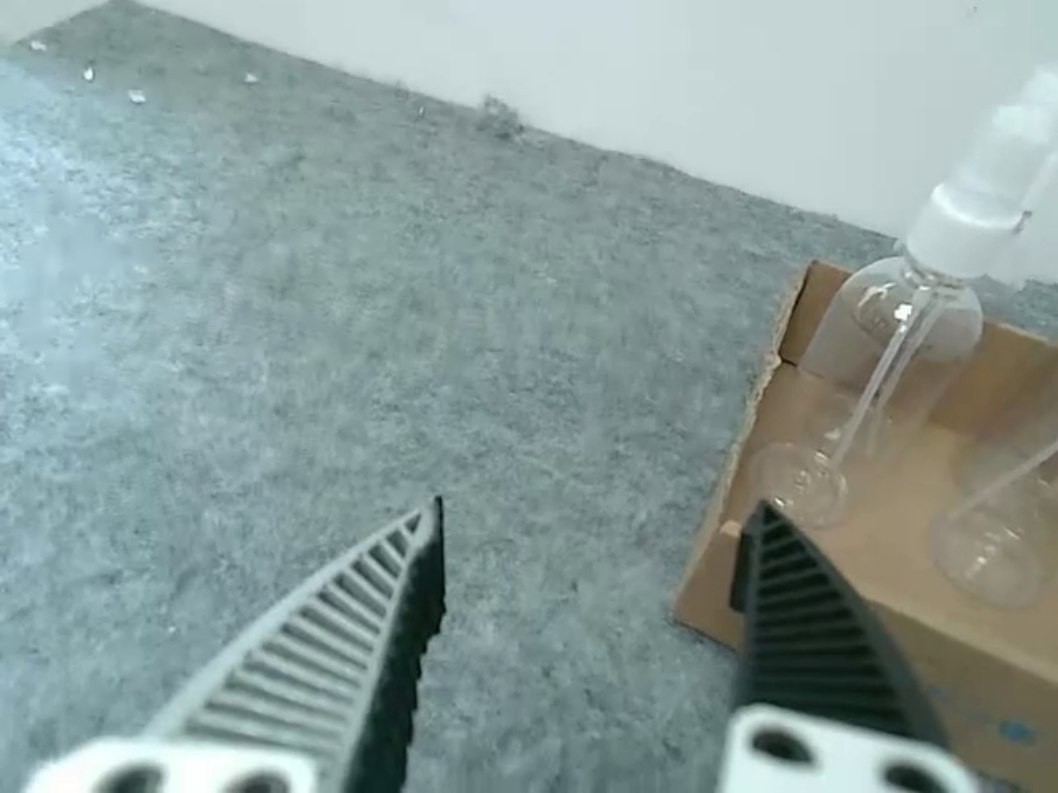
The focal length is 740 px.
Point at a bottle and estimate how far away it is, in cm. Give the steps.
Location: (898, 334)
Edge pixels: (860, 272), (972, 353)
Span in the image = √((972 − 860)² + (353 − 272)²) = 138 px
Physical span ≈ 4.2 cm
Distance = focal length × physical span ÷ span in the image = 740 × 4.2 ÷ 138 = 22.5 cm
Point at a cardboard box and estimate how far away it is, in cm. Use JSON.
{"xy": [982, 660], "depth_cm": 18.5}
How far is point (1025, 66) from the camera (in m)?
0.361
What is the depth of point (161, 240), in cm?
34.4
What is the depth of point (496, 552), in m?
0.248
